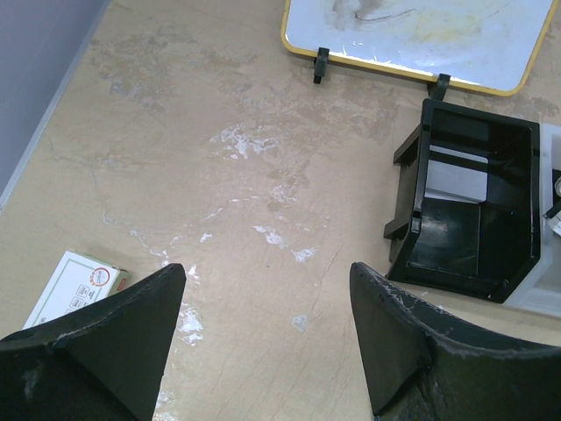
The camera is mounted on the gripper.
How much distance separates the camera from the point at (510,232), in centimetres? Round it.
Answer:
34 cm
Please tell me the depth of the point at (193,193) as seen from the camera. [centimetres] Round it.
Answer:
38 cm
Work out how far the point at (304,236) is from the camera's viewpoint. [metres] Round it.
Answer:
0.37 m
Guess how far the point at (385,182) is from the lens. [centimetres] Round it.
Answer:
40 cm
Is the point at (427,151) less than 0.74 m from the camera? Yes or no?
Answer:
yes
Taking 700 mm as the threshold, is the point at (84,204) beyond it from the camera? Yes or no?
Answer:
no
